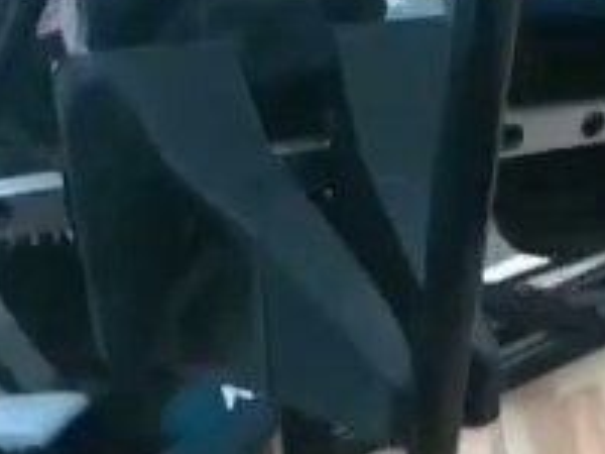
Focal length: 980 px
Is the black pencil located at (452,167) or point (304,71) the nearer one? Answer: The black pencil located at (452,167)
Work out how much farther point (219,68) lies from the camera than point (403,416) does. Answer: 4.3 cm
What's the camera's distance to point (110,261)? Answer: 17.3 cm
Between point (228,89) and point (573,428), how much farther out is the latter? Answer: 44.5 cm
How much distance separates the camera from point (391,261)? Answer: 14.6 cm
